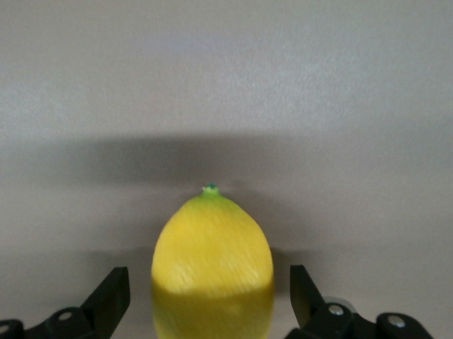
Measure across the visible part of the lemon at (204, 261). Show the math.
True size ≈ 5.8 cm
Endpoints: (152, 261), (272, 261)
Size in the image = 272 - 152 = 120 px
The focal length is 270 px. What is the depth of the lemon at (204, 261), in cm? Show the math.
Depth = focal length × true size / size in the image = 270 × 5.8 / 120 = 13.1 cm
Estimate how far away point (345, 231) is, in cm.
15.6
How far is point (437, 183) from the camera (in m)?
0.150
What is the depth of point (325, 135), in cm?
14.8
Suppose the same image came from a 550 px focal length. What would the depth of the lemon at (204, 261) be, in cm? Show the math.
Depth = focal length × true size / size in the image = 550 × 5.8 / 120 = 26.6 cm
